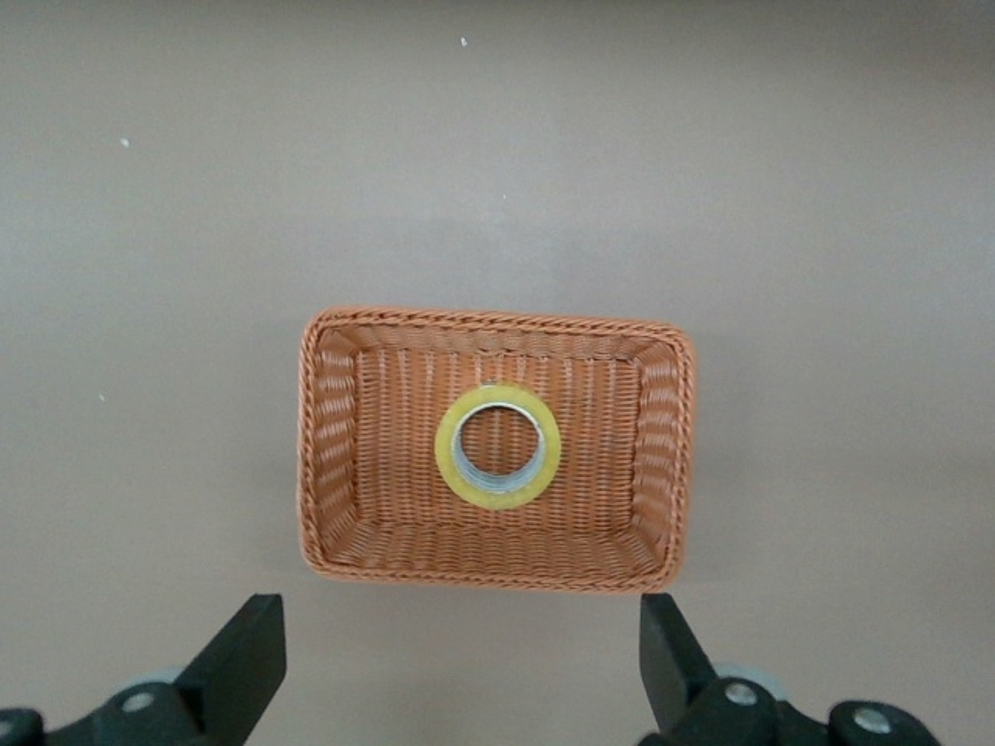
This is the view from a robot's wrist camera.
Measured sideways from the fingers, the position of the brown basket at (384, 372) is 10.3cm to the left.
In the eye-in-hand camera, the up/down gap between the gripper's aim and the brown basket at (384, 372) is 3.3cm up.
